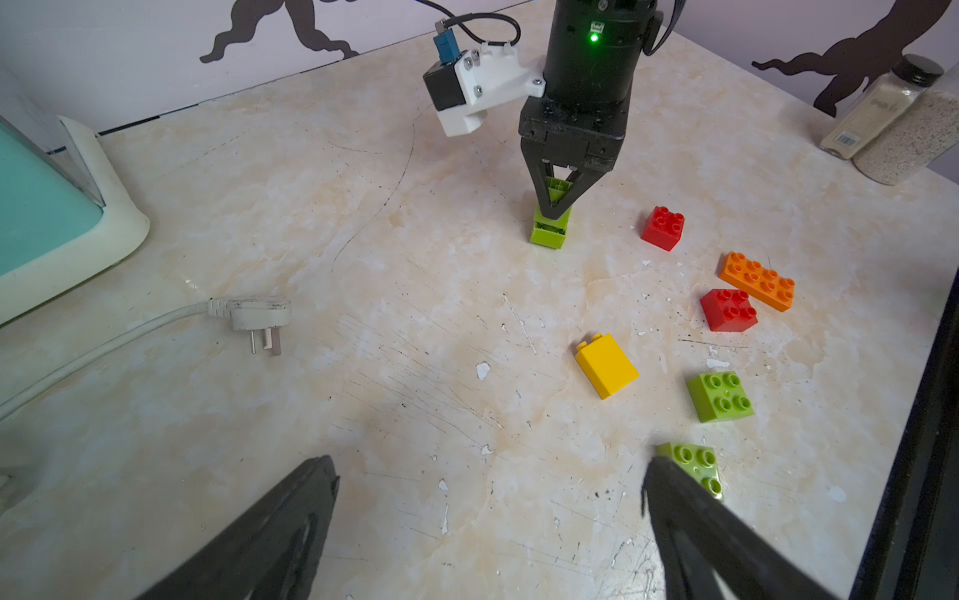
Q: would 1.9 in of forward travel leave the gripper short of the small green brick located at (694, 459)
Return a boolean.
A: True
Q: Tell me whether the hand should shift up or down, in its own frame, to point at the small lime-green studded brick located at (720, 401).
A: down
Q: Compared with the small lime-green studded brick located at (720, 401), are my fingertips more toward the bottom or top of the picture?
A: Bottom
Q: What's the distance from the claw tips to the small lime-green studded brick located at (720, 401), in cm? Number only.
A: 23.8
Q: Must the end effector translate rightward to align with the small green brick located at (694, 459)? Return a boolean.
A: True
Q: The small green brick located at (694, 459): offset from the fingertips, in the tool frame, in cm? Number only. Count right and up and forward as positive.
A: (14.7, -11.6, 9.4)
